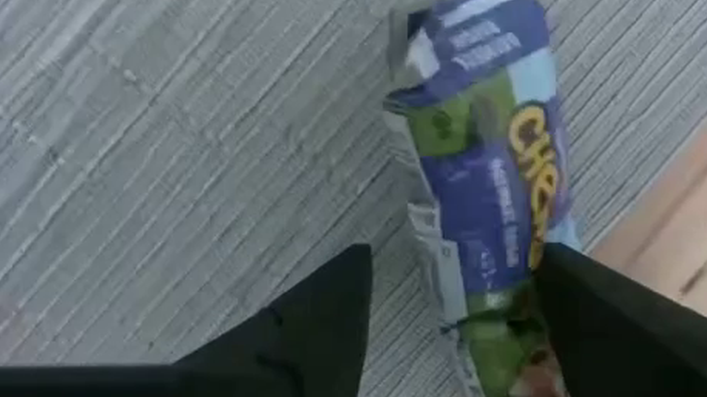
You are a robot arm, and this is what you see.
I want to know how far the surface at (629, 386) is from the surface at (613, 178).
2.6 inches

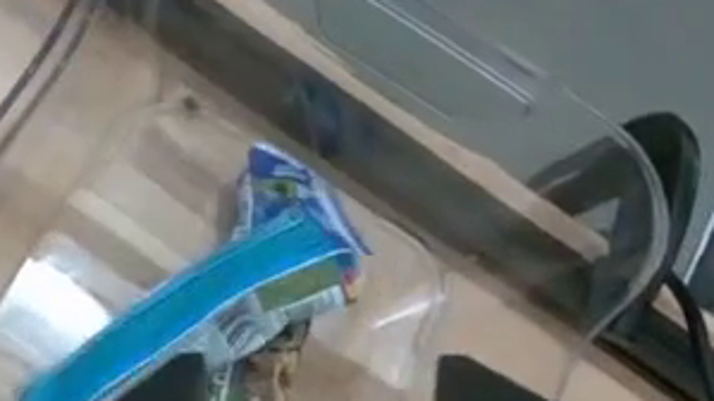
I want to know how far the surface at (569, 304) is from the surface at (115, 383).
7.7 inches

